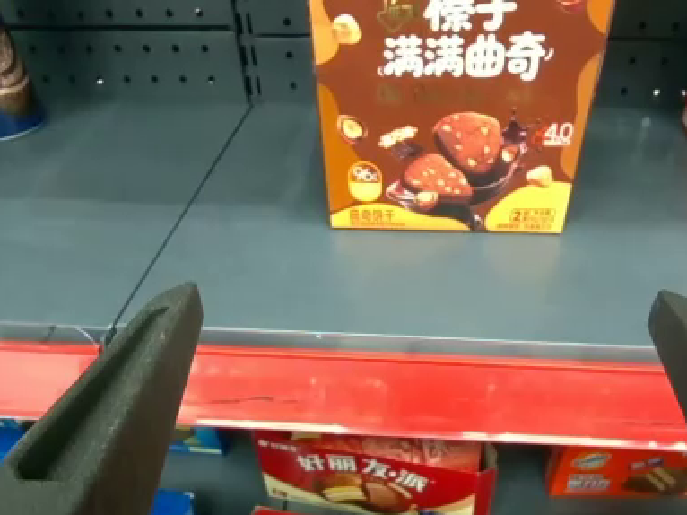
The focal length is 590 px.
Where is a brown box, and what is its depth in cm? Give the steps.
Pixel: (456, 79)
Edges: (320, 116), (587, 116)
Apparent span = 587 - 320 = 267 px
True span: about 13.6 cm
Depth = focal length * true span / apparent span = 590 * 13.6 / 267 = 30.1 cm
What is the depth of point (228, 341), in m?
0.289
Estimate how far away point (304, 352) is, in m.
0.280
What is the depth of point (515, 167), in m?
0.316
